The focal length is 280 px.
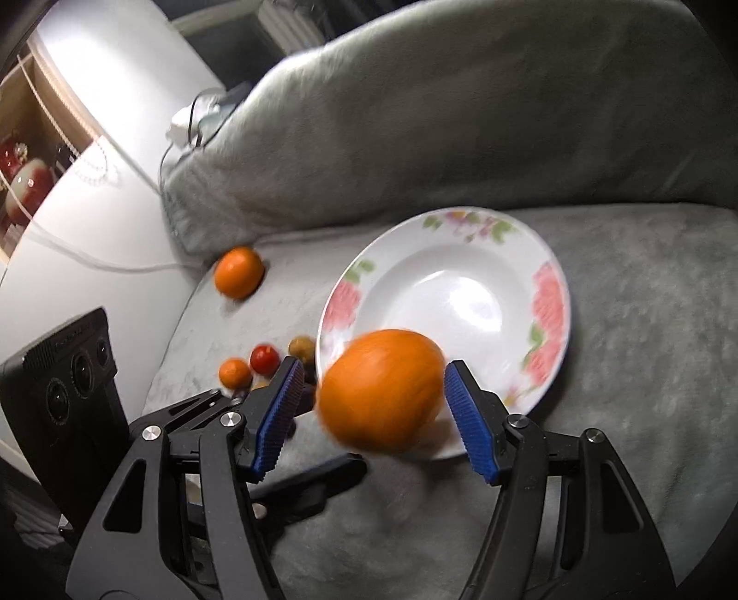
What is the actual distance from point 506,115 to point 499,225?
8.8 cm

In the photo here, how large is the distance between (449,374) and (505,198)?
19.0 centimetres

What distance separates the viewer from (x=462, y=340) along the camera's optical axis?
0.608ft

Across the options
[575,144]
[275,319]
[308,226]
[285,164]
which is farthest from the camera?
[308,226]

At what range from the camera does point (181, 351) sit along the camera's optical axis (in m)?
0.396

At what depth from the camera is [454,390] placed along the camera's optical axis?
0.344ft

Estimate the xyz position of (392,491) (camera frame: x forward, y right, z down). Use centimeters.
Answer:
(14.8, 1.4, 12.7)

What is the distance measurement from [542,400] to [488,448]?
0.103m

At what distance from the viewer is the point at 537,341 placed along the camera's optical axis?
14.4 centimetres

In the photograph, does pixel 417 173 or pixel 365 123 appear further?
pixel 417 173

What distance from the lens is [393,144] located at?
8.61 inches

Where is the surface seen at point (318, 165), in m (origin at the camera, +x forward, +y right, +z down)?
(0.257, -0.051, -0.123)

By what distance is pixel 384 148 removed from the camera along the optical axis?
0.224 meters

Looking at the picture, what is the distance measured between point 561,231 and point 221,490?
0.258 m

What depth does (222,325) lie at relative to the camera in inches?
14.46

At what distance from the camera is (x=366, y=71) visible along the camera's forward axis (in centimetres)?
16.8

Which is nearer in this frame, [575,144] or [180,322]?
[575,144]

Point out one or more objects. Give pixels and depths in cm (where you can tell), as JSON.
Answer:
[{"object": "flowered white plate", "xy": [461, 286], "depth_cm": 20.8}, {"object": "large orange fruit", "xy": [381, 390]}]
